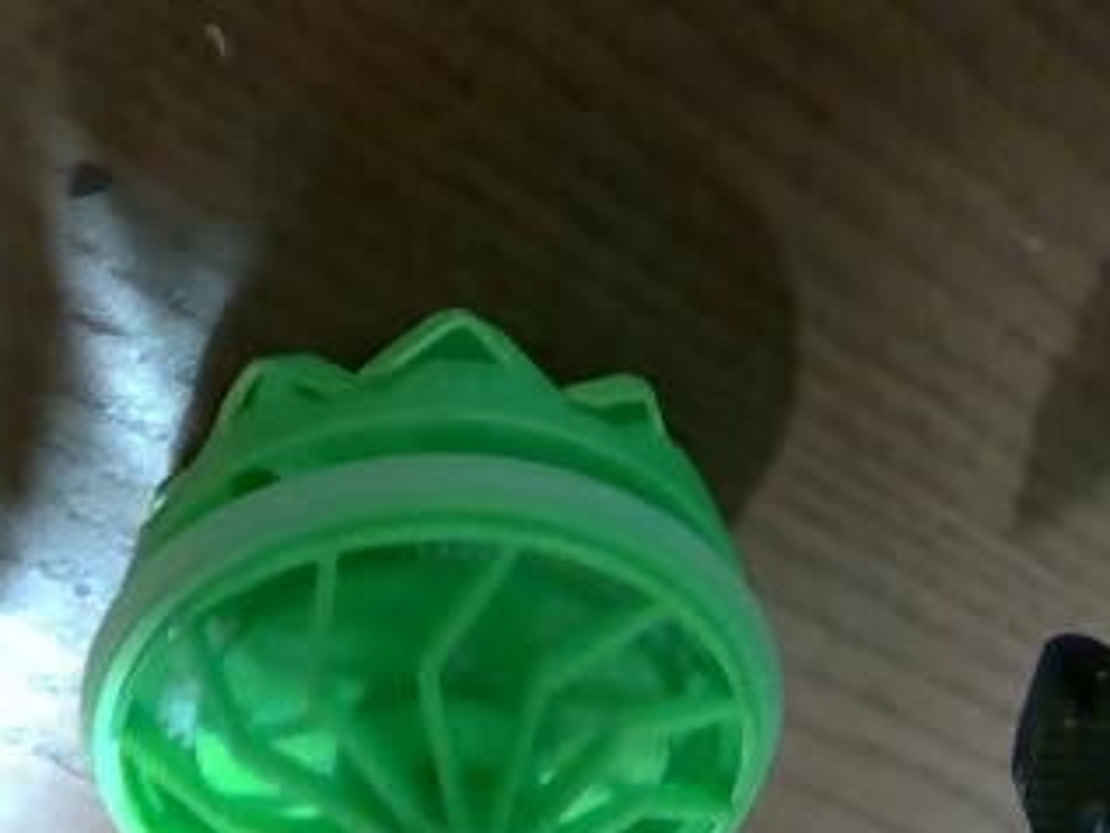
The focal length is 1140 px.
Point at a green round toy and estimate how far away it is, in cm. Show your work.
Pixel: (435, 677)
Edge pixels: (106, 617), (761, 617)
Size in pixels = 761 − 106 = 655 px
Physical size ≈ 4.6 cm
Depth = focal length × physical size ÷ size in pixels = 1140 × 4.6 ÷ 655 = 8.0 cm
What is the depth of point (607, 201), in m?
0.090
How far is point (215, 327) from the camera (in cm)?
9.4
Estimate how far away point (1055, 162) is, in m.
0.090
